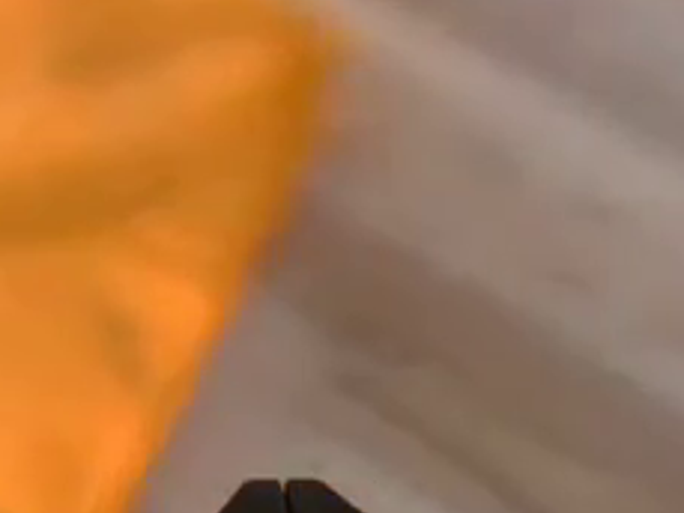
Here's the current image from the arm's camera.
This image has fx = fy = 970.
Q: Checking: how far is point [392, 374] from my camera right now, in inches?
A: 11.7 in
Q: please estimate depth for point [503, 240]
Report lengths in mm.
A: 301 mm
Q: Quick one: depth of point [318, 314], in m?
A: 0.298 m
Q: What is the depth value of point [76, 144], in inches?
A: 11.8 in
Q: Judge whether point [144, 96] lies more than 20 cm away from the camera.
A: Yes
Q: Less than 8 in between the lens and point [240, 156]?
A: No
